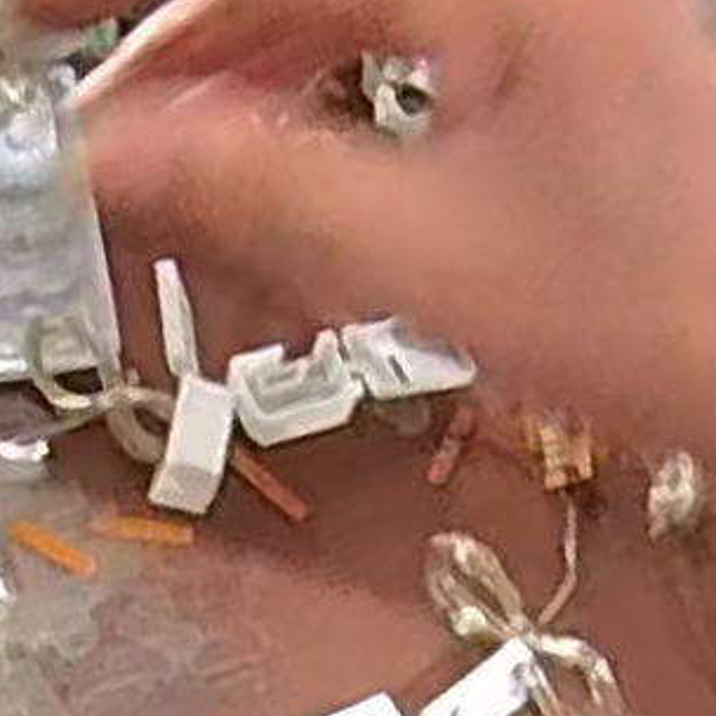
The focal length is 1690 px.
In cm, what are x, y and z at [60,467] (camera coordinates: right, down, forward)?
(-6.5, 2.4, 36.4)

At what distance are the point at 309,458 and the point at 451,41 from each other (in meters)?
0.155

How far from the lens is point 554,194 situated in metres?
0.234

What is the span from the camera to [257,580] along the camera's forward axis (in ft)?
1.163

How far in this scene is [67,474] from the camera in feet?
1.192

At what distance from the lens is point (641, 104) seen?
0.765 feet

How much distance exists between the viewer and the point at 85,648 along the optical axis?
0.339m

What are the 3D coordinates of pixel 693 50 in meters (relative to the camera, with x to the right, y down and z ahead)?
(0.045, -0.041, 0.238)

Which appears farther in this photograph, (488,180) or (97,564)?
(97,564)

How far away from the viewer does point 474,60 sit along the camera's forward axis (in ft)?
0.759

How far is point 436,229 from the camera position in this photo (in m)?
0.241

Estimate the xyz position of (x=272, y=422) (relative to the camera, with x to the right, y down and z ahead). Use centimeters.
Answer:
(-1.9, 1.4, 37.0)

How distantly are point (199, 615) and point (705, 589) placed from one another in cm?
10.9

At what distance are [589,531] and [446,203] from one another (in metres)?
0.148

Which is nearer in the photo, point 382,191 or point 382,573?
point 382,191

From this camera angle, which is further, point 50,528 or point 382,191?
point 50,528

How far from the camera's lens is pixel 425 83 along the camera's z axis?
0.772 feet

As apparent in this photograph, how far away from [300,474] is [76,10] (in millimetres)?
148

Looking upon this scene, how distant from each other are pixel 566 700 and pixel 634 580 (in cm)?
4.0

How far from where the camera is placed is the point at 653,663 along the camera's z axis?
0.359 m

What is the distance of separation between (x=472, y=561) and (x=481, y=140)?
0.428 feet
